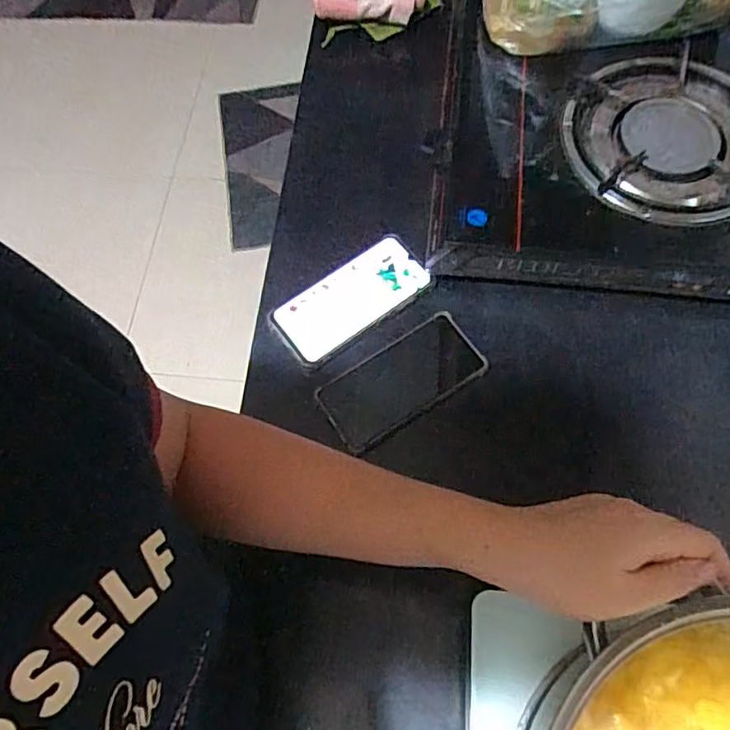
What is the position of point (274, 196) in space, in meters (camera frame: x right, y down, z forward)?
(-0.257, -0.480, 1.718)

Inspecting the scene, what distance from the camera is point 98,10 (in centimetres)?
214.4

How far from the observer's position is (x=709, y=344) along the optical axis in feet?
1.934

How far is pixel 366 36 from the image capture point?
2.629 feet

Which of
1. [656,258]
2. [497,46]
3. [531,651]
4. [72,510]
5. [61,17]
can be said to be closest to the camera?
[72,510]

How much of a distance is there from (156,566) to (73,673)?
0.047 metres

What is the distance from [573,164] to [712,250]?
151 millimetres

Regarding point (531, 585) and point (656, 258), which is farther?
point (656, 258)

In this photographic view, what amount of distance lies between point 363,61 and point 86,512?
2.423ft

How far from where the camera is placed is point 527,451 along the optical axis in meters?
0.609

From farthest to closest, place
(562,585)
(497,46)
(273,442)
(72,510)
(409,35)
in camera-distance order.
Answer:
(409,35)
(497,46)
(273,442)
(562,585)
(72,510)

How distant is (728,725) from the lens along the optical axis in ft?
1.082

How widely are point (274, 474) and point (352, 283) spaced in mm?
306

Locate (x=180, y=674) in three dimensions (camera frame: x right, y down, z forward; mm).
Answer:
(-79, 132, 258)

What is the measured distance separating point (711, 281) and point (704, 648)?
354mm

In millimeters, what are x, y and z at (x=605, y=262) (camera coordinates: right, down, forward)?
(223, -95, 560)

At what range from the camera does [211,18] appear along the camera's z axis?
2048 mm

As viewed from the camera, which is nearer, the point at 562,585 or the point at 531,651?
the point at 562,585

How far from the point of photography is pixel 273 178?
1.711 meters

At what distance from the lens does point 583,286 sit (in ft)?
1.992

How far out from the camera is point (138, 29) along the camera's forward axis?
2.101 metres

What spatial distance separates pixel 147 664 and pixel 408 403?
1.223ft

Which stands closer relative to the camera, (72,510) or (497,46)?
(72,510)
